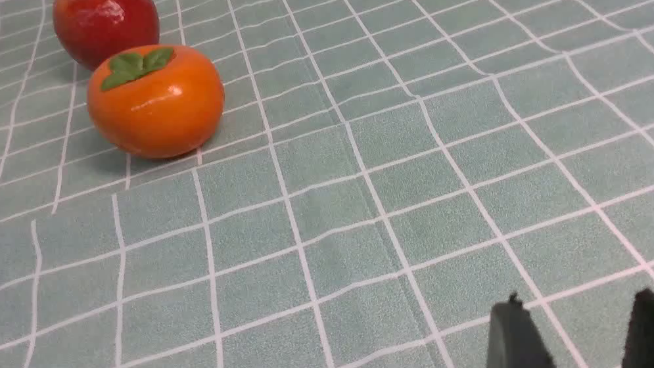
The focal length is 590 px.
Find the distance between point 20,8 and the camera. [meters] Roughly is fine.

0.69m from the camera.

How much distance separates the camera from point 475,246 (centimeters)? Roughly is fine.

Approximately 29cm.

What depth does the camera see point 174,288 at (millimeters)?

Roughly 314mm.

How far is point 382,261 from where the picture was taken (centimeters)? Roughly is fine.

29cm, roughly.

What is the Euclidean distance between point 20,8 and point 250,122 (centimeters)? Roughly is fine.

Best guess: 43cm.

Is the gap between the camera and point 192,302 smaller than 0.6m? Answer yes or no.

Yes

